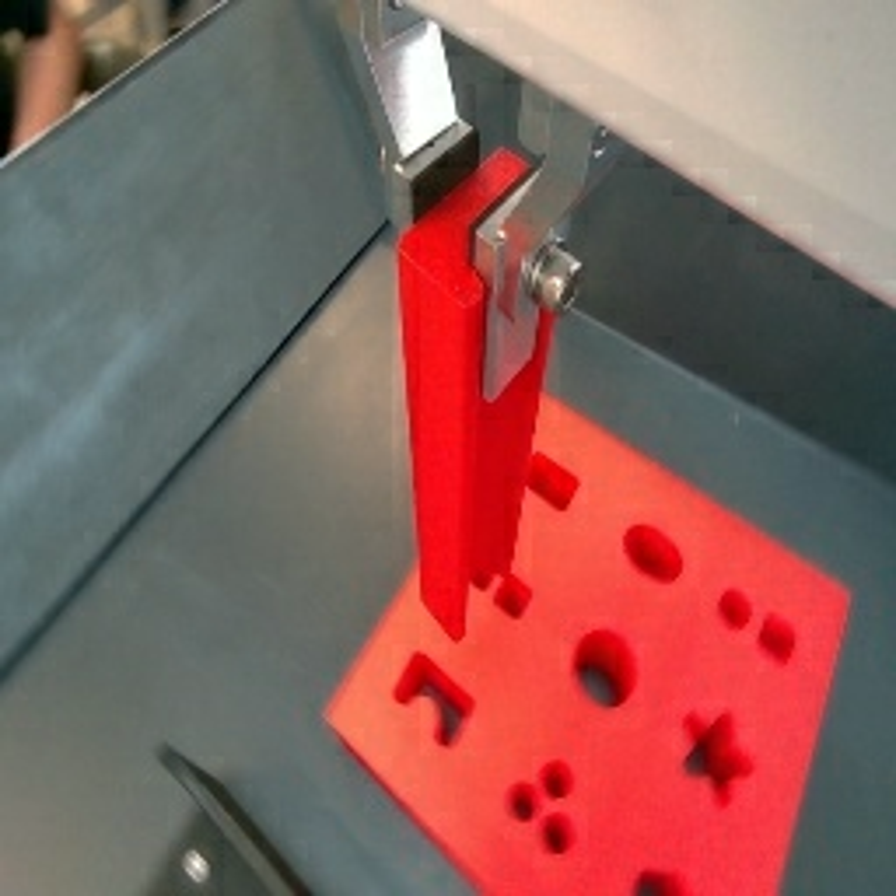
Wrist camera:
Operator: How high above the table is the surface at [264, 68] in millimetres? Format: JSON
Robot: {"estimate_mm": 115}
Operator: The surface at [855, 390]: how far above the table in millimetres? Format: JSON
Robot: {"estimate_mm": 45}
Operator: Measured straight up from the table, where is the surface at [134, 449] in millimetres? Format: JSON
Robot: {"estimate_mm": 26}
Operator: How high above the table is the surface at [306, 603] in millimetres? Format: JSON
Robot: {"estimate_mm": 0}
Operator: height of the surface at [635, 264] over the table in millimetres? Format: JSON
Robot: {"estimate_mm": 51}
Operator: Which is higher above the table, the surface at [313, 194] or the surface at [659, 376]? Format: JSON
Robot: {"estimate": "surface at [313, 194]"}
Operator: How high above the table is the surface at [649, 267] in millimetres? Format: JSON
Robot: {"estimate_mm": 53}
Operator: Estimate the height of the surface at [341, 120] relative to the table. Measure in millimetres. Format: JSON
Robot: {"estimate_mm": 66}
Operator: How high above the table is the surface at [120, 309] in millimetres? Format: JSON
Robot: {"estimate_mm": 75}
